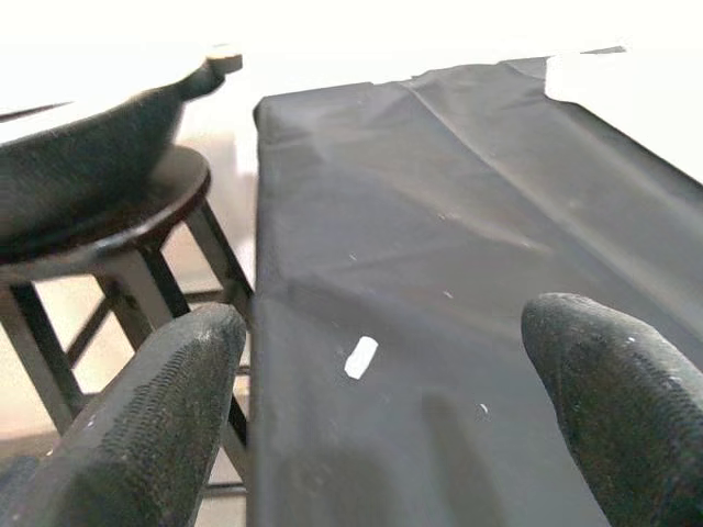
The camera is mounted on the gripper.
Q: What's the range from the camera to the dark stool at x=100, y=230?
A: ~410 mm
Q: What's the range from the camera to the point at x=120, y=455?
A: ~58 mm
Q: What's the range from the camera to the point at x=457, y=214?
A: ~309 mm
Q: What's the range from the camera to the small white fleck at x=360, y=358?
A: ~217 mm
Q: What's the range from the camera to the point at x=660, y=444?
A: ~61 mm
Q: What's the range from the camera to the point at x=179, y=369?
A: ~74 mm
